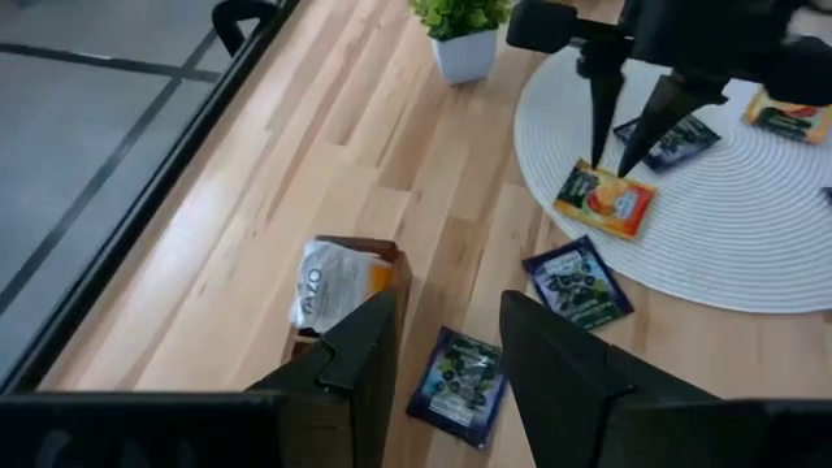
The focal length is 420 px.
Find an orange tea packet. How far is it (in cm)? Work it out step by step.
Location: (607, 202)
Opposite edges: (565, 183), (643, 215)
Span in pixels = sqrt((643 - 565)^2 + (215 - 183)^2) = 84 px
Physical span ≈ 7.6 cm
Distance = focal length * physical span / span in pixels = 420 * 7.6 / 84 = 38.0 cm
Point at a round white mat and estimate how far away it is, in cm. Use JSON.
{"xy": [728, 247], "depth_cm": 35.8}
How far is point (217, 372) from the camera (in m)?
0.369
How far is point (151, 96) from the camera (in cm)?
198.7
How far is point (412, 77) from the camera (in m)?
0.527
